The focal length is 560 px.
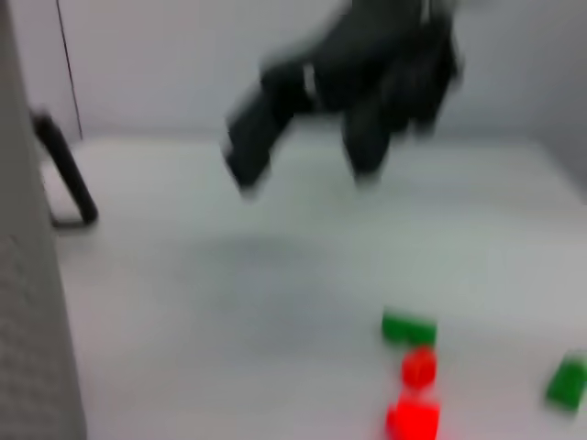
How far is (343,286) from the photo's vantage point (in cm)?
39.1

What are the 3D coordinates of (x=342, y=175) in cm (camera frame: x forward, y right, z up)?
(60.0, 5.9, 5.2)

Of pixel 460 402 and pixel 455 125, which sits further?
pixel 455 125

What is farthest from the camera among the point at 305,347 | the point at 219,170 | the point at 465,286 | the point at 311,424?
the point at 219,170

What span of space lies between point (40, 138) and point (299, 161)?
312 mm

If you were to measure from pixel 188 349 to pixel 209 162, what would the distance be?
359 mm

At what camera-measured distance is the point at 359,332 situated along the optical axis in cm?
34.2

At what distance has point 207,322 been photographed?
0.353m

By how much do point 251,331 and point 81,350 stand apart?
0.328 feet

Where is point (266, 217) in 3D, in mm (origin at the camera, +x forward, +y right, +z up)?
(501, -19, 6)

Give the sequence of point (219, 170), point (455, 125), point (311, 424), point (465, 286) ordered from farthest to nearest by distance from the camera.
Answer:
1. point (455, 125)
2. point (219, 170)
3. point (465, 286)
4. point (311, 424)

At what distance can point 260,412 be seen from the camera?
0.922 feet

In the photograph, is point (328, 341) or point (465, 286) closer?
point (328, 341)

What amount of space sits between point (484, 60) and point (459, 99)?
2.11 inches

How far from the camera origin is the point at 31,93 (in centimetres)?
68.3

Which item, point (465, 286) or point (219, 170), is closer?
point (465, 286)

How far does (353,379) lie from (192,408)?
87mm

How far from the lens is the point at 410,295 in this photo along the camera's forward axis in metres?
0.379

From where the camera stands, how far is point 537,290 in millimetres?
383

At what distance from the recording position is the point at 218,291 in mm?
388

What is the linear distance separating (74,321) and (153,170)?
11.82 inches

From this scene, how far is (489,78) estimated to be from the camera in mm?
696

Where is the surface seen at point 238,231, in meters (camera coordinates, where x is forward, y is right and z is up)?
(0.475, -0.042, -0.007)
